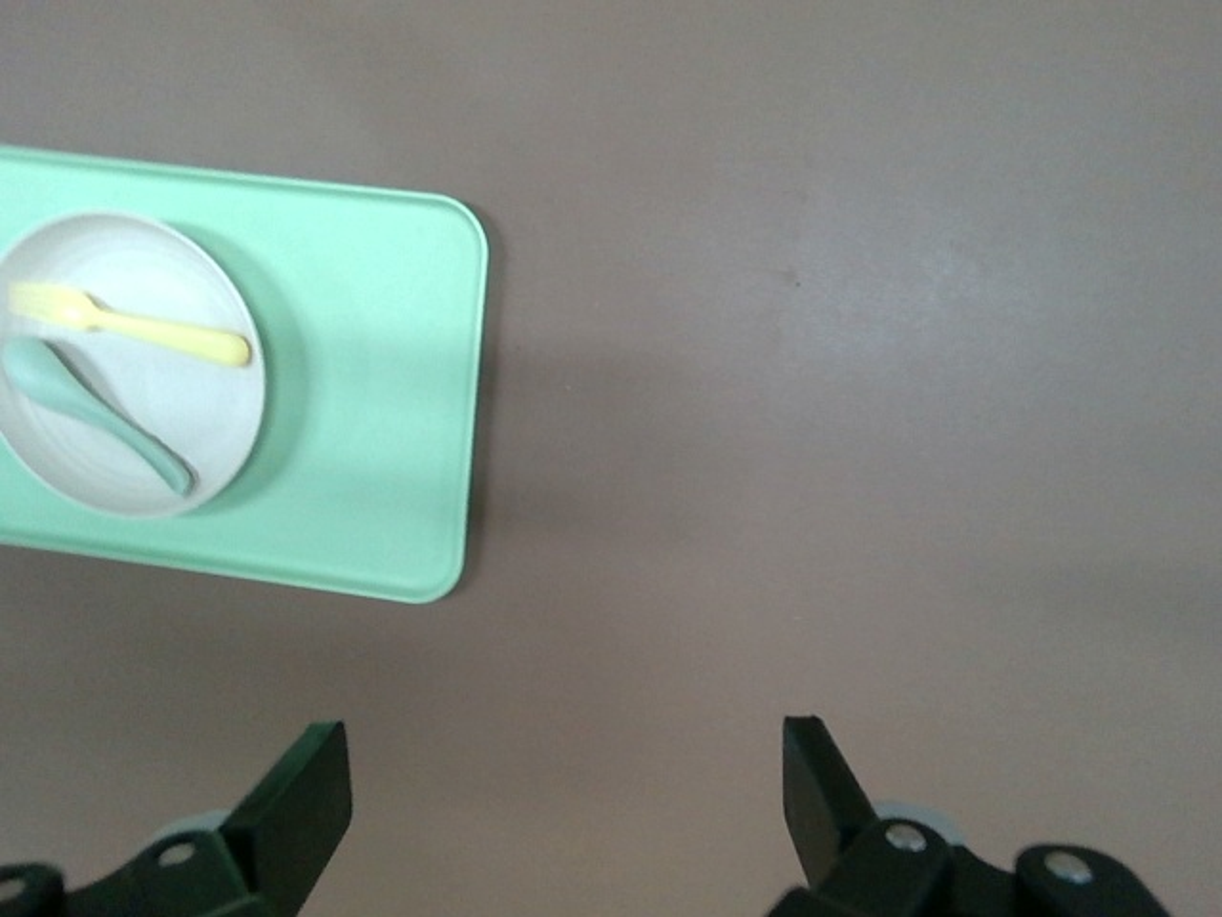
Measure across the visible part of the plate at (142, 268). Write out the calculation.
Physical size ≈ 19.8 cm
Edge pixels: (132, 214), (132, 516)
Apparent size = 516 - 214 = 302 px
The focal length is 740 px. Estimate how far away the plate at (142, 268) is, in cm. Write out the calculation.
Distance = focal length · physical size / apparent size = 740 · 19.8 / 302 = 48.5 cm
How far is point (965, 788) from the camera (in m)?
0.499
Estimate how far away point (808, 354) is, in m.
0.459
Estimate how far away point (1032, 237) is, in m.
0.436
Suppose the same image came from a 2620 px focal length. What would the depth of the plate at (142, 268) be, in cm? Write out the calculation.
Distance = focal length · physical size / apparent size = 2620 · 19.8 / 302 = 171.8 cm
